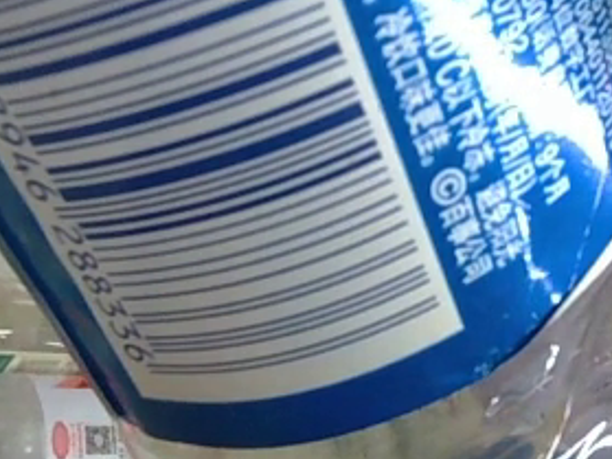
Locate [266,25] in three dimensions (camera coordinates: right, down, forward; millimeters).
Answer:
(-2, -12, 53)

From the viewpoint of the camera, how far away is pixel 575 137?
0.06 meters

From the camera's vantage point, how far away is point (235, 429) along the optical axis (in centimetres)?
6.8

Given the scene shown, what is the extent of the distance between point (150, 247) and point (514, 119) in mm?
27

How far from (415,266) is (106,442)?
0.31 m

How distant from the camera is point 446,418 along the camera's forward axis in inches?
2.65

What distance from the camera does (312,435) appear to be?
0.07m

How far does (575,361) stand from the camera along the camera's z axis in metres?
0.07

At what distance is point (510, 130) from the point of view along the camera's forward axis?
0.06 metres

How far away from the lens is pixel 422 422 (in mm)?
67

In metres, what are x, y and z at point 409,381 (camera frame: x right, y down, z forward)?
(0.008, 0.011, 0.065)

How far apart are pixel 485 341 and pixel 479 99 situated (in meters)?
0.02

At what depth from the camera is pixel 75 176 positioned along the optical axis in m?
0.06

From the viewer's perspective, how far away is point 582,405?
0.07 m

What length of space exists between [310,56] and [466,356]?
2.6 centimetres

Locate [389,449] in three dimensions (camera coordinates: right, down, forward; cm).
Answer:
(0.7, 1.7, 6.8)

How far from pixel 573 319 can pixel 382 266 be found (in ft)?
0.06

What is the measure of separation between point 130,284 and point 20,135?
0.50 inches
